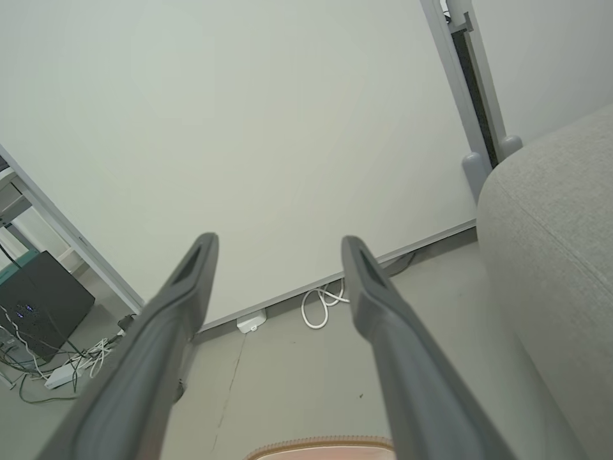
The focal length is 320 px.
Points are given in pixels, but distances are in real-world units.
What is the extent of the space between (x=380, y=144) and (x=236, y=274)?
20.04 inches

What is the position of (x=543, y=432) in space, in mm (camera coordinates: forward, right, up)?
(460, 342, -293)

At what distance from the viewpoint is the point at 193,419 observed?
788 mm

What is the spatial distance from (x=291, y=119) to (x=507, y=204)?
43.7 centimetres

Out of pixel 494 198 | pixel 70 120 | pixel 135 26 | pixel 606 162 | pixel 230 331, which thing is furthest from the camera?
pixel 230 331

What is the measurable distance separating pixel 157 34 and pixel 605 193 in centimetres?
72.1

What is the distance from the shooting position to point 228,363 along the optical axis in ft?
2.946

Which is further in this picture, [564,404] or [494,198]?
[494,198]

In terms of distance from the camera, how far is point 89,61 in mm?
600

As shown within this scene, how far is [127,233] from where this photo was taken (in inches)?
31.95

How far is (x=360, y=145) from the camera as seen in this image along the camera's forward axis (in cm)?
69.1

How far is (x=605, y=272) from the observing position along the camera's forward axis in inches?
9.87

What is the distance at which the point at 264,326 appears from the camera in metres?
0.957

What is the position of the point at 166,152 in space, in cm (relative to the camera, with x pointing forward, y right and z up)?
(69.9, -32.6, 17.9)

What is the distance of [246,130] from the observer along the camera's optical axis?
673 mm

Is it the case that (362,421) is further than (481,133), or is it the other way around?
(481,133)

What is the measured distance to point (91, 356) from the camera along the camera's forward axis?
1320 millimetres

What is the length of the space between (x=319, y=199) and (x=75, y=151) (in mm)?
595

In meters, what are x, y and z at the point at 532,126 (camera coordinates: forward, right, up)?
(0.669, 0.467, 0.215)

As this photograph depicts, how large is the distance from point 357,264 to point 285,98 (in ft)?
2.032

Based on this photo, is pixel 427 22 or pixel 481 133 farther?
pixel 481 133

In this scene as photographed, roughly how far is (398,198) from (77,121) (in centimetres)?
75.9

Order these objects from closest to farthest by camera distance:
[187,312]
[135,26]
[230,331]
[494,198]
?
[187,312], [494,198], [135,26], [230,331]
